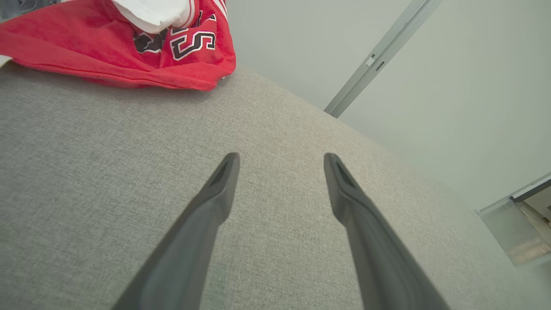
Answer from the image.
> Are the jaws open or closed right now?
Open
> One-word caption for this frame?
Fabric
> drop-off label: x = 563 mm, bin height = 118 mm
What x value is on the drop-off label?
The drop-off label gives x as 563 mm.
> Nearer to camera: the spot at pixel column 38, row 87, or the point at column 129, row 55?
The spot at pixel column 38, row 87
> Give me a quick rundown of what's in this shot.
Two gray gripper fingers reach over a gray fabric surface, with a red cloth item with black and white lettering at the top left and a pale wall behind.
